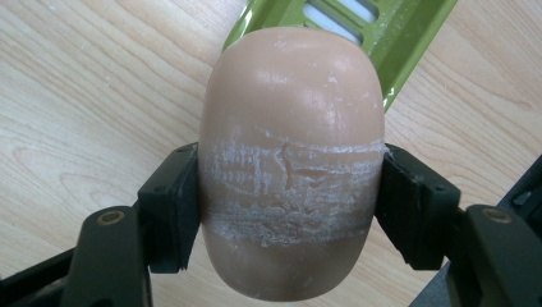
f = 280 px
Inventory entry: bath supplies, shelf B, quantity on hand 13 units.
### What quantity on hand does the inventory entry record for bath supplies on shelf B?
13 units.

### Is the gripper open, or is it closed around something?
The gripper is closed around an object held between its two fingers.

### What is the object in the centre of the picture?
A bar of soap.

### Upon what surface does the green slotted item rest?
The green slotted item rests on a light wood-grain surface.

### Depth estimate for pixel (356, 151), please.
7.4 centimetres

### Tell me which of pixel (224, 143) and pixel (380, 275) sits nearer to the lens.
pixel (224, 143)

